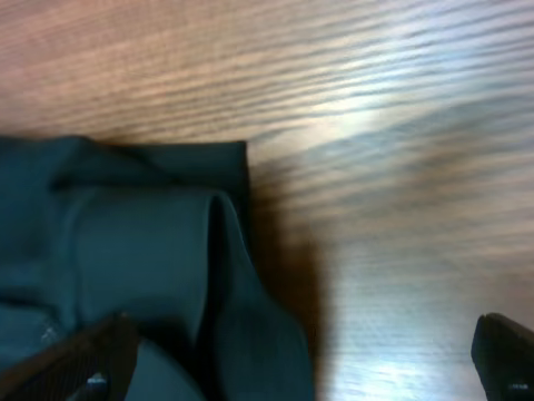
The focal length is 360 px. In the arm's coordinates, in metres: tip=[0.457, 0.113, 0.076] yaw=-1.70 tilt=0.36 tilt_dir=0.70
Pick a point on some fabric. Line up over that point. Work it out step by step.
Fabric: at (101, 227)
Spot straight below the gripper: (350, 242)
Gap right in the image ≈ -0.094 m
Gap up in the image ≈ 0.012 m
Image right, in the arm's axes = (cos(yaw), sin(yaw)) = (cos(-1.70), sin(-1.70)) = (-0.129, -0.992)
Image up, in the arm's axes = (-sin(yaw), cos(yaw)) = (0.992, -0.129)
Move = gap right × image right + gap up × image up = -0.094 × (-0.129, -0.992) + 0.012 × (0.992, -0.129) = (0.024, 0.092) m
New position = tip + move = (0.457, 0.113) + (0.024, 0.092) = (0.481, 0.205) m
Length of the move = √(0.024² + 0.092²) = 0.095 m
Lined up before moving (within 0.02 m)? 0.095 ≥ 0.02, so no
